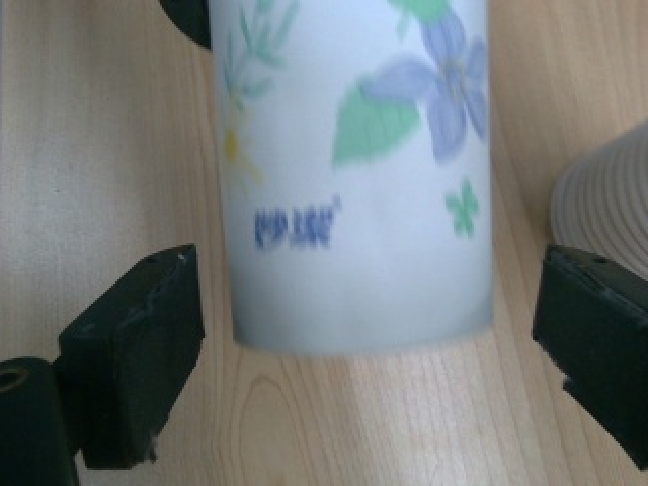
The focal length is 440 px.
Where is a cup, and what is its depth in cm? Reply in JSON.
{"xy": [357, 173], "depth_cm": 6.8}
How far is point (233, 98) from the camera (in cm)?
7.3
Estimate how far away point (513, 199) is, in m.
0.210
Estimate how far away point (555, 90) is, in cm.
22.7
